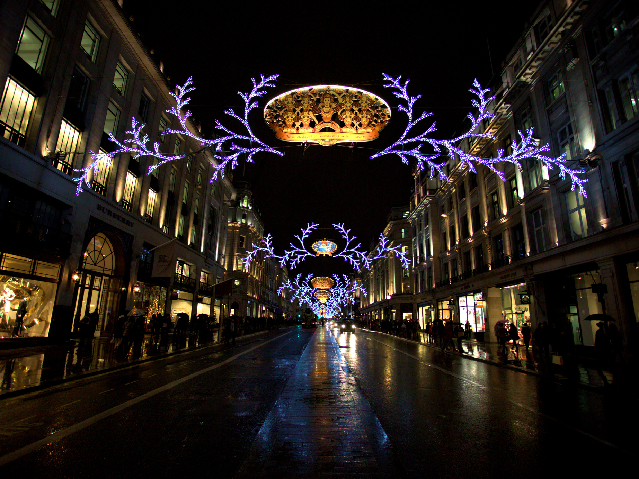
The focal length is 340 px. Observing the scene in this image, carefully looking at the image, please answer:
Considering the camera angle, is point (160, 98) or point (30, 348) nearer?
point (30, 348)

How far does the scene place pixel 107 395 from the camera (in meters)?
7.86

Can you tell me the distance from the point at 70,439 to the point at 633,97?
22.3 m

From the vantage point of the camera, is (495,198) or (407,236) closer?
(495,198)

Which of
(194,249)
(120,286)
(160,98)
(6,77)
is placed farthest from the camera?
(194,249)

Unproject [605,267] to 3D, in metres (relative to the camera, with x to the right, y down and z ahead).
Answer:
(13.31, 1.28, 15.65)

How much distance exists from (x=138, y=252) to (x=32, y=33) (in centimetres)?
1365

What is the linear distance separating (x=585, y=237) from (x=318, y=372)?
14740 millimetres

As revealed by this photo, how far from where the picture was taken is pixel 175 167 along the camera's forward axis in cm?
3187

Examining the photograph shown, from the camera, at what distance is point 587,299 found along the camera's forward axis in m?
17.7

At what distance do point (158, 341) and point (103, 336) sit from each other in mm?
3482

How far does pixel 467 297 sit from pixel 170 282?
27884 millimetres

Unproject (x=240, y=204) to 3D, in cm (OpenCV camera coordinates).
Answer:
(-1403, -630, 6052)

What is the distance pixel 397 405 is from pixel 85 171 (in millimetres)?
19262

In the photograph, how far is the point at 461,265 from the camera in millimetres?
34360

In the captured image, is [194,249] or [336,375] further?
[194,249]

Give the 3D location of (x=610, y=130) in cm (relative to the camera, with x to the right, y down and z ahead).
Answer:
(1388, -521, 1607)

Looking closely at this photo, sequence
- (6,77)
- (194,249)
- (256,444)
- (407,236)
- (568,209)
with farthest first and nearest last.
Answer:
1. (407,236)
2. (194,249)
3. (568,209)
4. (6,77)
5. (256,444)

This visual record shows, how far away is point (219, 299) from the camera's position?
149 feet

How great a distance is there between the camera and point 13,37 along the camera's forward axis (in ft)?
49.2

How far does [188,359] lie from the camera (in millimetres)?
14891

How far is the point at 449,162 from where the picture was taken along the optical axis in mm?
38391

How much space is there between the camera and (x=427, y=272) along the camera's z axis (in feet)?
146
